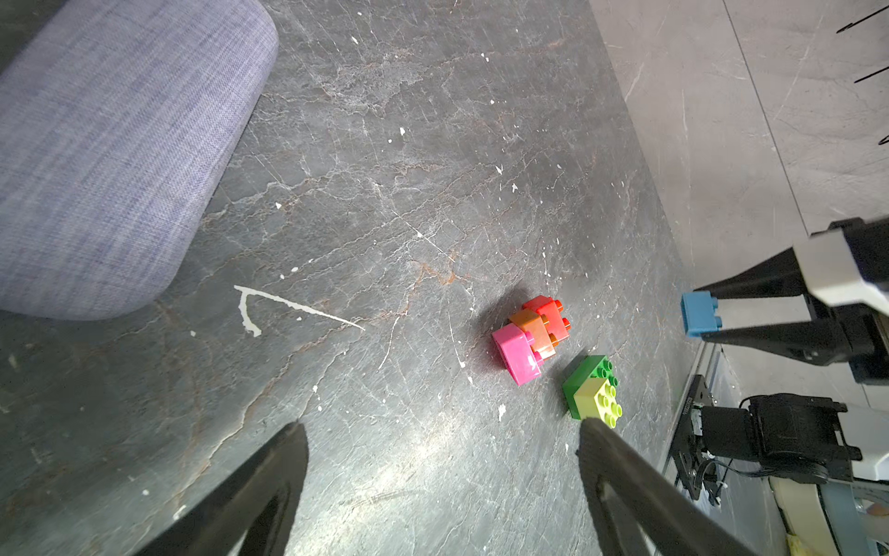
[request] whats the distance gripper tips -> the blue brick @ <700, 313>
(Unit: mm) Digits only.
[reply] 279
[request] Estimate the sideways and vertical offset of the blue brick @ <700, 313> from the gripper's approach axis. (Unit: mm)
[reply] right: 220; down: 67
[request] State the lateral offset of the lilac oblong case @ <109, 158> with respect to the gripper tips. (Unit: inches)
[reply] left: 4.4
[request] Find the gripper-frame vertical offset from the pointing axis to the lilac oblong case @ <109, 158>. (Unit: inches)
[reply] up: 2.8
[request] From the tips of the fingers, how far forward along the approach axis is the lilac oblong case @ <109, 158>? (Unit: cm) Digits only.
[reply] 4.6
